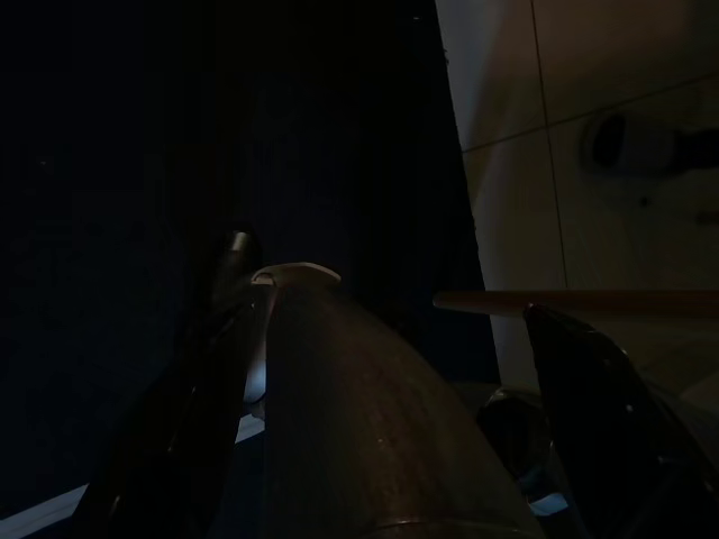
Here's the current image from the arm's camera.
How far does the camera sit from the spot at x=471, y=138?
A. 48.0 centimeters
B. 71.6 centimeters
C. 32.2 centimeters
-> B. 71.6 centimeters
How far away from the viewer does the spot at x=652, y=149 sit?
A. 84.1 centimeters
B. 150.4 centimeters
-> A. 84.1 centimeters
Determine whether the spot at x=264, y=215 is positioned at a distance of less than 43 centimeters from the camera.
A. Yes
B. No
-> B. No
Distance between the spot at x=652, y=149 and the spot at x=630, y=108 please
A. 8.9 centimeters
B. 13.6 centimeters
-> A. 8.9 centimeters
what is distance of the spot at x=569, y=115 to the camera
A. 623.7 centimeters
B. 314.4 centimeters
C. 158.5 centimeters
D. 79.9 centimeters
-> D. 79.9 centimeters
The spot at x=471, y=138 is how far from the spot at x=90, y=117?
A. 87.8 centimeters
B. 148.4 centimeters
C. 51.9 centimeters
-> C. 51.9 centimeters
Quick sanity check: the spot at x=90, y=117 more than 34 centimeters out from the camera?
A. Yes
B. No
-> A. Yes
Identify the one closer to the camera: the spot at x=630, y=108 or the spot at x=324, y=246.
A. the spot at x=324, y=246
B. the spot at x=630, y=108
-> A. the spot at x=324, y=246
